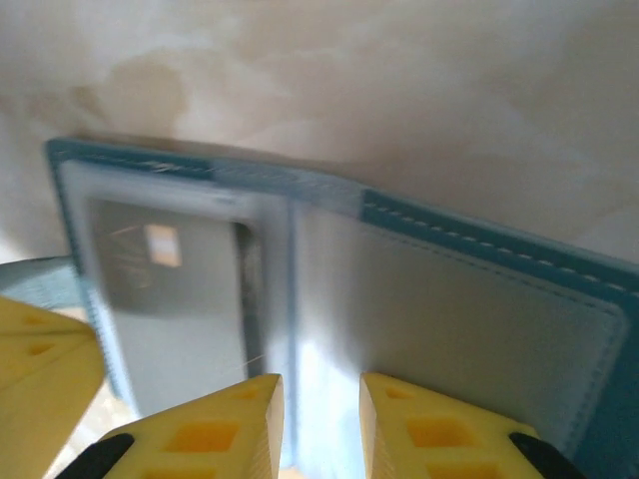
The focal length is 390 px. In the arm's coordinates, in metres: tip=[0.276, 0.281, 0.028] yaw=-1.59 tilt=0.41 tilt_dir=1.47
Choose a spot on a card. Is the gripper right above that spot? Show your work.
Card: at (161, 279)
Going straight down, the gripper lands at: (332, 373)
Gap right in the picture ~ -0.052 m
Gap up in the picture ~ 0.016 m
Picture right, in the arm's axes = (cos(yaw), sin(yaw)) = (cos(-1.59), sin(-1.59)) = (-0.019, -1.000)
Picture up, in the arm's axes = (-sin(yaw), cos(yaw)) = (1.000, -0.019)
Move = gap right * picture right + gap up * picture up = -0.052 * (-0.019, -1.000) + 0.016 * (1.000, -0.019) = (0.017, 0.052) m
New position = tip + move = (0.276, 0.281) + (0.017, 0.052) = (0.293, 0.333) m
Distance to move = sqrt(0.017**2 + 0.052**2) = 0.055 m
Lined up (within 0.02 m)? 0.055 >= 0.02, so no
